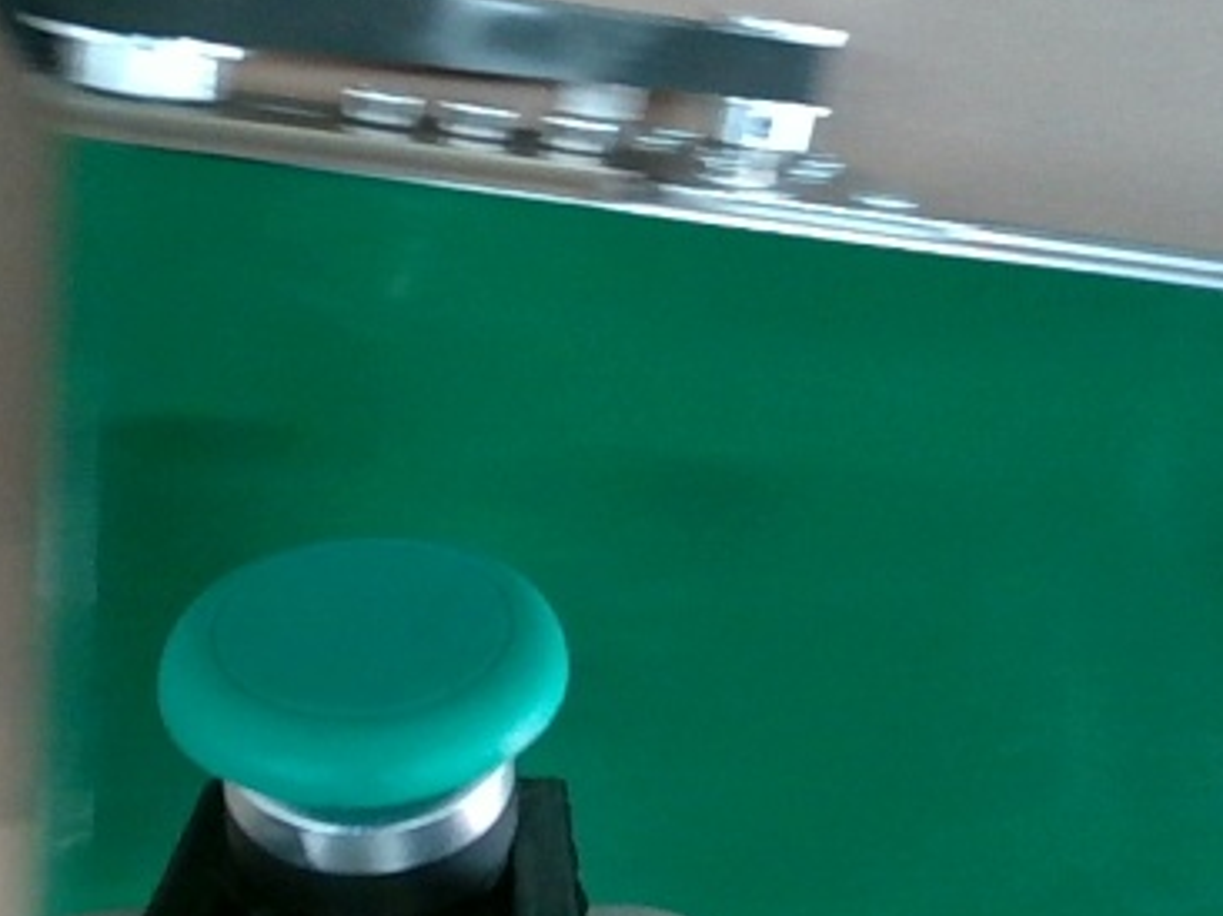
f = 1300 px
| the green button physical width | 0.04 m |
